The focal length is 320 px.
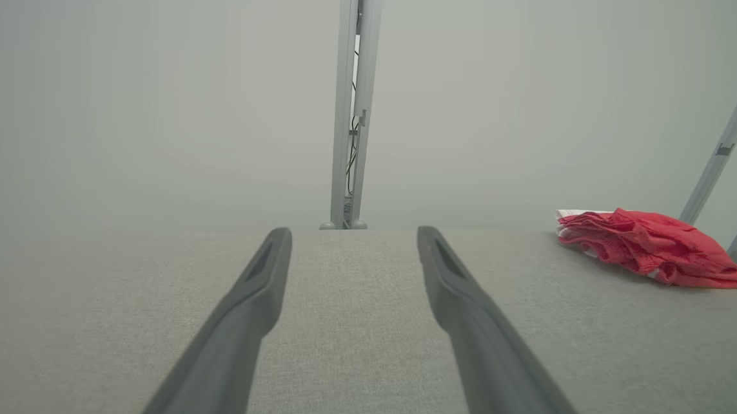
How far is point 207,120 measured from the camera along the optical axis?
60.3 cm

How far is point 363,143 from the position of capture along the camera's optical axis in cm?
69.4

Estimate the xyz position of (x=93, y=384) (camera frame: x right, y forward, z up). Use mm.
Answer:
(-188, 200, -121)

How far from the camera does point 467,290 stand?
0.256 ft

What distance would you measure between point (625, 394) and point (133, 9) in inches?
31.75

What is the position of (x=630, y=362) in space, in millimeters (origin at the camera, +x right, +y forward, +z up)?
(223, 262, -132)

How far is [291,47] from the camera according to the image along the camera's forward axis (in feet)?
1.91

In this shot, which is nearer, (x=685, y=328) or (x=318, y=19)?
(x=685, y=328)

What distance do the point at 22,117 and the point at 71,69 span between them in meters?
0.14

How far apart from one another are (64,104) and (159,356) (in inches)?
23.18

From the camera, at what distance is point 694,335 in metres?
0.30

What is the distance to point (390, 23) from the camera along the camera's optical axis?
60.6 centimetres

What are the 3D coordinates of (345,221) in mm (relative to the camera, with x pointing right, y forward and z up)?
(-55, 769, -36)

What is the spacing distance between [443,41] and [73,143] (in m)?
0.74

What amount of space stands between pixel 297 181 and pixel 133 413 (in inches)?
21.17

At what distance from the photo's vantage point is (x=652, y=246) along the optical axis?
366 mm

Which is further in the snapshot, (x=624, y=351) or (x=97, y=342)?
(x=624, y=351)

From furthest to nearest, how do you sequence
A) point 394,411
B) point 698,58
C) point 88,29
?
point 698,58 > point 88,29 > point 394,411

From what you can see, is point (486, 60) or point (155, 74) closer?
point (155, 74)

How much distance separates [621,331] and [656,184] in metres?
0.80

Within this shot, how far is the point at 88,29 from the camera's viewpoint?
50.3cm

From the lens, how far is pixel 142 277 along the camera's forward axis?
309 millimetres

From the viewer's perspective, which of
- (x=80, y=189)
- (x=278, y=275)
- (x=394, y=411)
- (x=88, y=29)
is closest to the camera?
(x=278, y=275)
